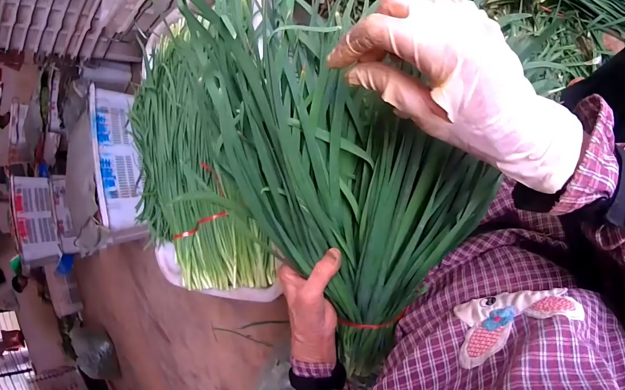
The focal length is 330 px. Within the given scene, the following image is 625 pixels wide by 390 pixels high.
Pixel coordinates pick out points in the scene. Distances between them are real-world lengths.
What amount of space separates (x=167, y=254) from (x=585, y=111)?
883 mm

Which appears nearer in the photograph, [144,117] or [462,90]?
[462,90]

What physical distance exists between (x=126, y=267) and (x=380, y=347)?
1987 mm

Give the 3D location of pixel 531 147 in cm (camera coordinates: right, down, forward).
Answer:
(12.1, -2.4, 15.3)

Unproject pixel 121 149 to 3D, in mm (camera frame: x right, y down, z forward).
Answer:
(-824, -171, 1238)

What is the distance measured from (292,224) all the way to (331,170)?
2.42 inches

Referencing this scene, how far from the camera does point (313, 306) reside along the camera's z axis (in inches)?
13.13

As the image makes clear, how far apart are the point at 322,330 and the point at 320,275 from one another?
2.96 inches

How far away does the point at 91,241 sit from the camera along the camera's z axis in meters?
1.11

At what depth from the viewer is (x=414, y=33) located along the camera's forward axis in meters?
0.14

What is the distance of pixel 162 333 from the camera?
160.0cm

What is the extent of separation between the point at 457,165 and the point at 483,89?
0.14 m

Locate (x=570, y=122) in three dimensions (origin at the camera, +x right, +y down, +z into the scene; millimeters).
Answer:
(156, -41, 153)

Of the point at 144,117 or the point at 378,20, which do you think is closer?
the point at 378,20

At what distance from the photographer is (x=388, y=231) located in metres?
0.32

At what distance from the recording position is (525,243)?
1.106ft

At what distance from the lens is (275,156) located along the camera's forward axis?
26.7 cm

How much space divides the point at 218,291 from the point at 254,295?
0.09m

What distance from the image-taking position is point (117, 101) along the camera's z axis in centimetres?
127.7

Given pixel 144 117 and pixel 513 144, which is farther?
pixel 144 117

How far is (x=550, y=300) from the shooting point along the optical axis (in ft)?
0.67
